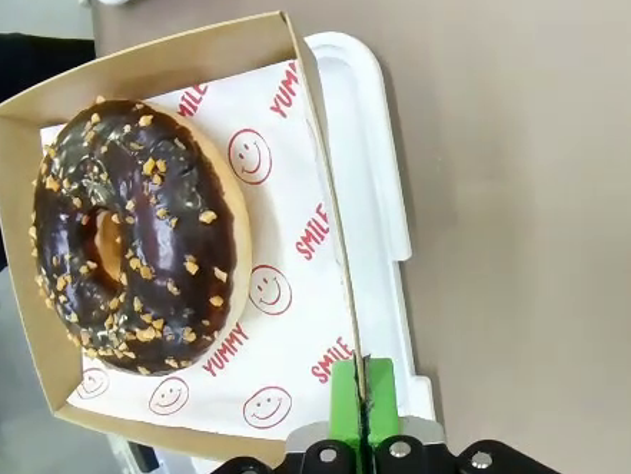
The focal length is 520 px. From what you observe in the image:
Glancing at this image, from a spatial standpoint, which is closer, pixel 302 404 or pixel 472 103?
pixel 302 404

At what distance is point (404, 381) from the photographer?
1.376 feet

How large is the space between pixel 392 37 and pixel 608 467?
0.396 meters

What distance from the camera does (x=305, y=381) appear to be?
17.8 centimetres

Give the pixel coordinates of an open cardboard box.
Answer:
(304,98)

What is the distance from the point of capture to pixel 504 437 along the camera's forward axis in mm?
399

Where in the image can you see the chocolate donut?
(130,235)

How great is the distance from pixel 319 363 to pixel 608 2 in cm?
30.8

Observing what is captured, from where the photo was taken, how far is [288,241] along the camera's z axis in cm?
17.0

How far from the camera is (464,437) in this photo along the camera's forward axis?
0.417m

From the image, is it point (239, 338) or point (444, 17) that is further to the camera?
point (444, 17)

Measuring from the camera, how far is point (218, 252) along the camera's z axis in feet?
0.518

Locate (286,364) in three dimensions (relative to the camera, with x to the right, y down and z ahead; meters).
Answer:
(-0.010, 0.045, 0.180)

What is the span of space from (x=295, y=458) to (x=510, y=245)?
30.2 cm

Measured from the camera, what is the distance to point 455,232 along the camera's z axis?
38.3 cm

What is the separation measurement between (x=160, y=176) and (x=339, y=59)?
0.257m

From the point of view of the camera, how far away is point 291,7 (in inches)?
16.00

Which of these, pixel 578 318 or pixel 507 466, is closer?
pixel 507 466

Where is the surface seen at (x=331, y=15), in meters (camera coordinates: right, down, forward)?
(0.011, -0.178, 0.391)
